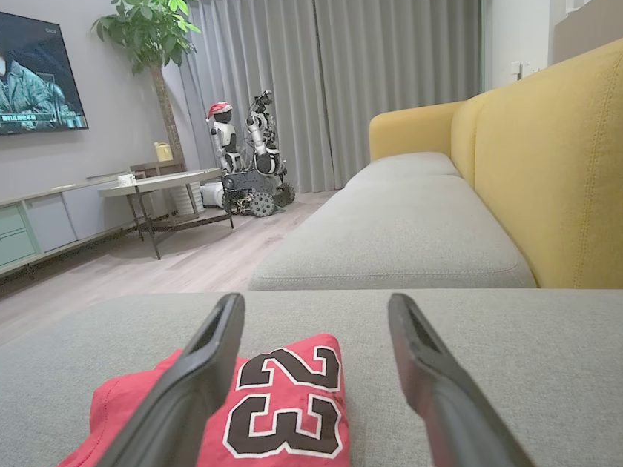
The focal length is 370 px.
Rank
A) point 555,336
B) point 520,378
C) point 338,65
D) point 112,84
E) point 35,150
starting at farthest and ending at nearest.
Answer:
point 338,65
point 112,84
point 35,150
point 555,336
point 520,378

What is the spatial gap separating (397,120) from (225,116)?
1.79 meters

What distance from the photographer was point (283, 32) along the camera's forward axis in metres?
3.70

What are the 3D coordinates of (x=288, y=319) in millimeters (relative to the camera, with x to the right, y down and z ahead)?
(-29, 106, 442)

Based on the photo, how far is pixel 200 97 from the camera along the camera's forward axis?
4091 mm

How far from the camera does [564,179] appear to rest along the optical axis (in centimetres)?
56.2

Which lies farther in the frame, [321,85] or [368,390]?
[321,85]

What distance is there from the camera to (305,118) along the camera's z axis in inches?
151.41

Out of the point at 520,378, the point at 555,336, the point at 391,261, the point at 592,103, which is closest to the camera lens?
the point at 520,378

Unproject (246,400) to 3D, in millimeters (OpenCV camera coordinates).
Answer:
(-45, 115, 242)

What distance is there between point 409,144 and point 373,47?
49.57 inches

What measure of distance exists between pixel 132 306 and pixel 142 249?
210.6 cm

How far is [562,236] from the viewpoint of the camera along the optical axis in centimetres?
57.6

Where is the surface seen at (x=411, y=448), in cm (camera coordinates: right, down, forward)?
(6.9, 14.7, 23.5)

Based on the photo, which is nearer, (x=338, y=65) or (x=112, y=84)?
(x=112, y=84)

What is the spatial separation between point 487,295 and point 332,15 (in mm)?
3709

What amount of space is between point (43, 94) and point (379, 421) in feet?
9.90

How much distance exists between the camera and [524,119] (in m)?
0.79

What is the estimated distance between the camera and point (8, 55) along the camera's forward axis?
2.25 metres

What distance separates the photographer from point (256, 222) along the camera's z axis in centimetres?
289.4

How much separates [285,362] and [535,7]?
2.13m

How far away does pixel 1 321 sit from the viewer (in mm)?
1606

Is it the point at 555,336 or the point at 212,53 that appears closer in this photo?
the point at 555,336
